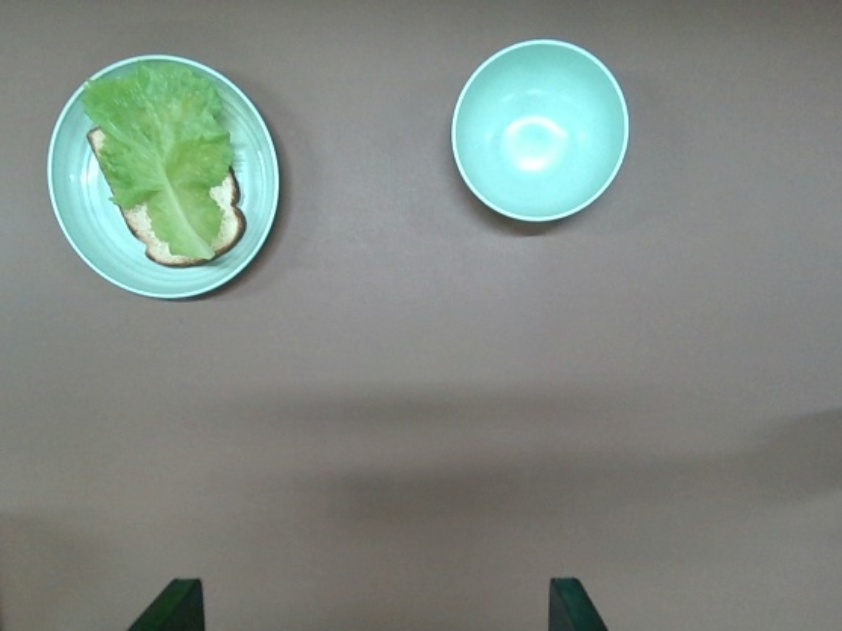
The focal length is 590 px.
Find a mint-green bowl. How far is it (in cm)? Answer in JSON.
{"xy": [539, 129], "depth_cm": 49.0}
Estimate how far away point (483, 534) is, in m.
0.56
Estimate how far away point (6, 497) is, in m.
0.57
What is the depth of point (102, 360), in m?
0.55
